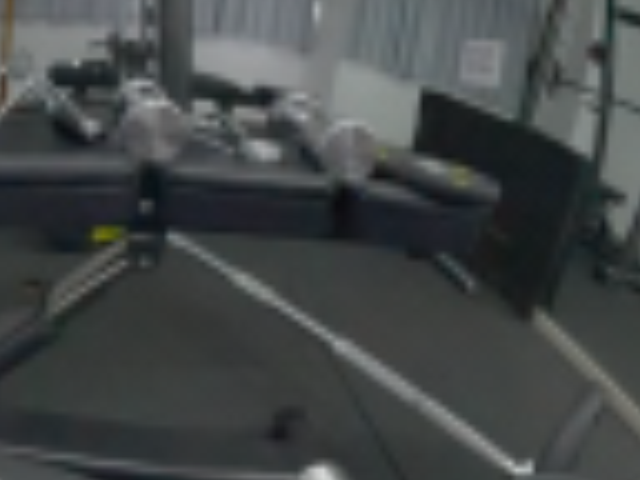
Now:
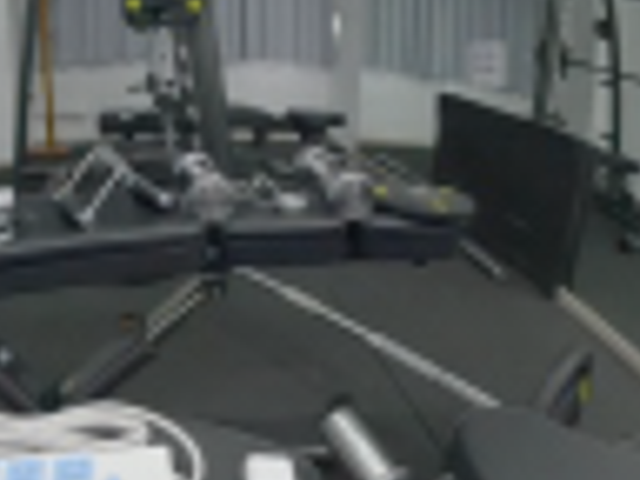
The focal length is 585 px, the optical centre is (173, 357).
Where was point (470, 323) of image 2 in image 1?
[438, 337]
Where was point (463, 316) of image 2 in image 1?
[430, 329]
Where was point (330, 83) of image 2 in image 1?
[304, 68]
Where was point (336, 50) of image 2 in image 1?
[316, 35]
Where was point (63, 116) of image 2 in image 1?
[17, 72]
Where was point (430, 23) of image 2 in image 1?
[418, 23]
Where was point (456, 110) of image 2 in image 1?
[442, 109]
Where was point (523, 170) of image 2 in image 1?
[510, 179]
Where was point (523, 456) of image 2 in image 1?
out of view
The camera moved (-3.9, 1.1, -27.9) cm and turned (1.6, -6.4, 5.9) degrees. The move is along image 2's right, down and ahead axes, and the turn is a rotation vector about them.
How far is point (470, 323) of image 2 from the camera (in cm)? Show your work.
Same point in image 1: (438, 337)
Lens distortion: too large to triangulate
Depth by eye ≈ 193.9 cm
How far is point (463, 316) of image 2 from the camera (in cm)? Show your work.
Same point in image 1: (430, 329)
Lens distortion: too large to triangulate
Depth by eye ≈ 198.4 cm
